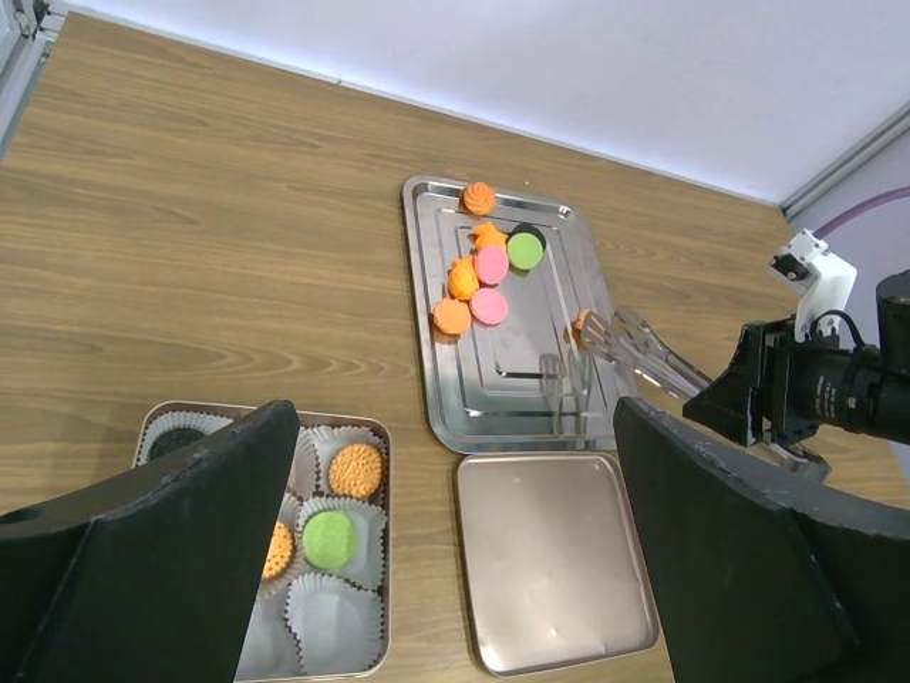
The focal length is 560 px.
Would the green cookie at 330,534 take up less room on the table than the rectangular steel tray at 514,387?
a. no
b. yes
b.
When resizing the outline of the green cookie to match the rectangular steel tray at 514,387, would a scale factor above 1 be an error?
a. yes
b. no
b.
